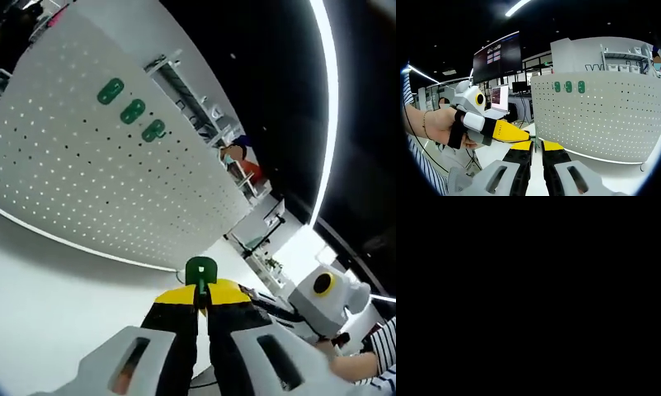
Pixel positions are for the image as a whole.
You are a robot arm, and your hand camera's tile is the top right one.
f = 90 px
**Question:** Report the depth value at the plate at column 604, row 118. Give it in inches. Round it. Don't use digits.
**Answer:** Nine inches

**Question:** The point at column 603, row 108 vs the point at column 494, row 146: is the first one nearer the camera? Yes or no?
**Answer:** Yes

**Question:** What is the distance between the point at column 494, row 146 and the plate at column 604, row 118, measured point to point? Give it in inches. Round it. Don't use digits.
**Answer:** Twenty-three inches

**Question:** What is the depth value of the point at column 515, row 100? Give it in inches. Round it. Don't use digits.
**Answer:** One hundred one inches

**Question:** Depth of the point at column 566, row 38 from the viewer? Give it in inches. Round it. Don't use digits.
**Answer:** Ninety-one inches

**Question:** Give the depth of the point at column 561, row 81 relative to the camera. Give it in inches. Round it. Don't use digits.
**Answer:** Thirteen inches

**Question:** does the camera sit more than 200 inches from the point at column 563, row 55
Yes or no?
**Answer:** No

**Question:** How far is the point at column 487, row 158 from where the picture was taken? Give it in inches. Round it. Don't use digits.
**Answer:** Thirteen inches

